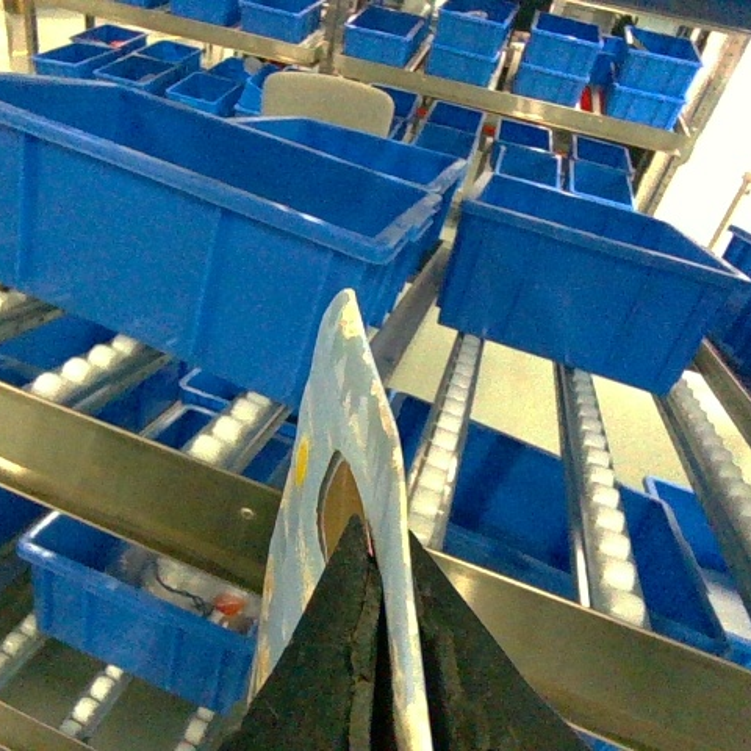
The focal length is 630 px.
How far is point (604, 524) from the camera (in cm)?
57.8
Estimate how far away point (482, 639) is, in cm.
7.0
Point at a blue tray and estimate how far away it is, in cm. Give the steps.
Location: (565, 258)
Edge pixels: (456, 241), (711, 323)
Apparent size = √((711 − 456)² + (323 − 241)²) = 268 px
Real size ≈ 33.0 cm
Depth = focal length × real size ÷ apparent size = 630 × 33.0 ÷ 268 = 77.6 cm
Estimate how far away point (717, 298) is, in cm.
75.3
